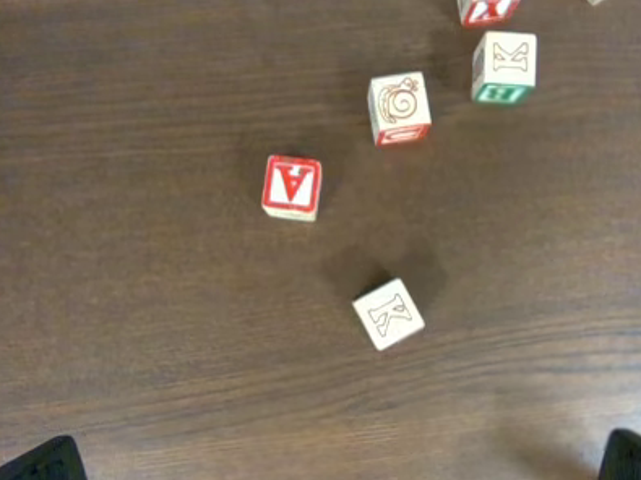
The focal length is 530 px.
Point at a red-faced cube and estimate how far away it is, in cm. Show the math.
Position in the image: (291, 188)
Edge pixels: (288, 219), (295, 158)
Span in the image = √((295 - 288)² + (219 - 158)²) = 61 px
Physical span ≈ 3.5 cm
Depth = focal length · physical span / span in the image = 530 · 3.5 / 61 = 30.4 cm
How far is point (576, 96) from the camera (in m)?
0.33
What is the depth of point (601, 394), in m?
0.32
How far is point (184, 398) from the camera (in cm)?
31.7
